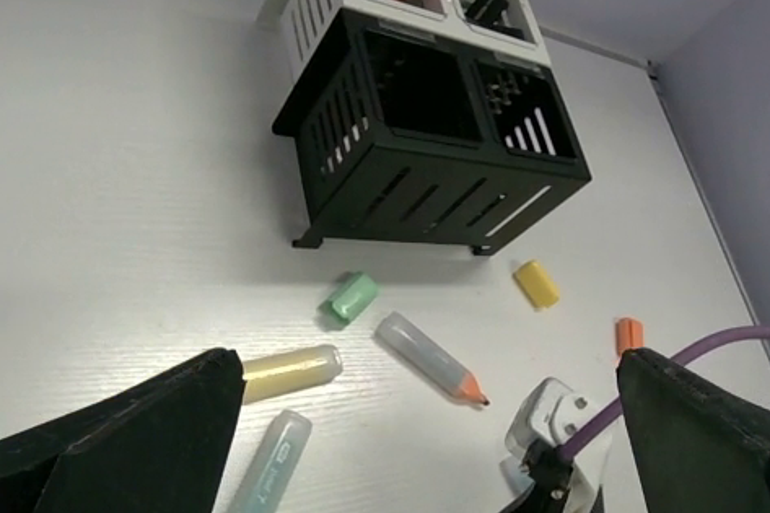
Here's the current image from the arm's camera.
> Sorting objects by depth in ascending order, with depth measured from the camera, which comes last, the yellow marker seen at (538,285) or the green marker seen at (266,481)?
the yellow marker
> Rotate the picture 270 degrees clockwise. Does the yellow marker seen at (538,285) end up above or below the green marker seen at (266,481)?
above
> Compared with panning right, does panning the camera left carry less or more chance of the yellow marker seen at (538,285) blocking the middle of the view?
less
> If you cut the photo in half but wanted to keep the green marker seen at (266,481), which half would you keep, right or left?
left
